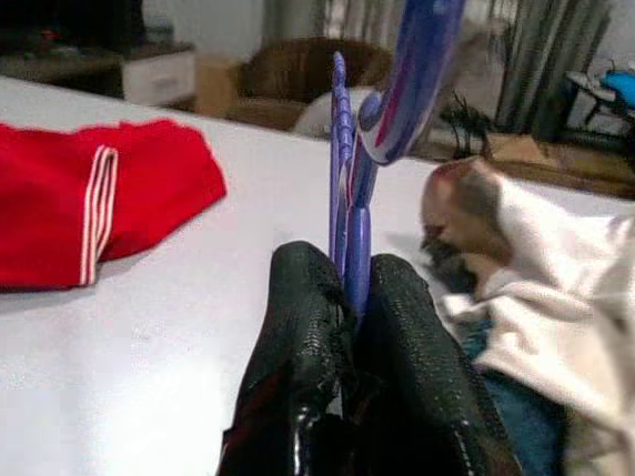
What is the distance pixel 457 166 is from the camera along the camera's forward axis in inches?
13.63

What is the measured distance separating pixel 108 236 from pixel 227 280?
95 mm

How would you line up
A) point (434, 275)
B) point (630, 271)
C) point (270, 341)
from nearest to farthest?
point (270, 341) < point (630, 271) < point (434, 275)

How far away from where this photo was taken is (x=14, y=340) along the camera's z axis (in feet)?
0.919

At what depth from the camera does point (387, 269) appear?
8.6cm

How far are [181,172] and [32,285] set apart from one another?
0.186 metres

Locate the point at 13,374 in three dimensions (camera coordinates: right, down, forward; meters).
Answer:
(-0.175, 0.079, 0.257)

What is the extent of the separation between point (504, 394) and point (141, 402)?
0.643 feet

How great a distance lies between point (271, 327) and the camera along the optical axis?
7.0 cm

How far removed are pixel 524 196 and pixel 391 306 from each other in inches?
11.10

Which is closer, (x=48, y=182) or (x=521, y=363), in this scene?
(x=521, y=363)

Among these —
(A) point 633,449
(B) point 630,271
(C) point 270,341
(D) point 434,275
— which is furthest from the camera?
(D) point 434,275

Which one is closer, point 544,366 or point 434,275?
point 544,366

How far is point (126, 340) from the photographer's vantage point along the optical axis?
0.291m

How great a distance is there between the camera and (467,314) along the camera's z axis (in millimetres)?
311

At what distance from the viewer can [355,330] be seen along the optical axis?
0.078m

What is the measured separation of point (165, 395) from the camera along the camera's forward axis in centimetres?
25.7

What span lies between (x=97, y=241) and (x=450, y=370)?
1.038 feet

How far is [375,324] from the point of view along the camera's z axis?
2.95 inches

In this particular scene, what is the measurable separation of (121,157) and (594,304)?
1.317 feet

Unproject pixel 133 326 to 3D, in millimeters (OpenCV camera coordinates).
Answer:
(-124, 60, 303)

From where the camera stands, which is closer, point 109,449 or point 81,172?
point 109,449

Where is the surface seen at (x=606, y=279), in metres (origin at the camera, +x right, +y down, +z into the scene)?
(0.181, 0.026, 0.284)
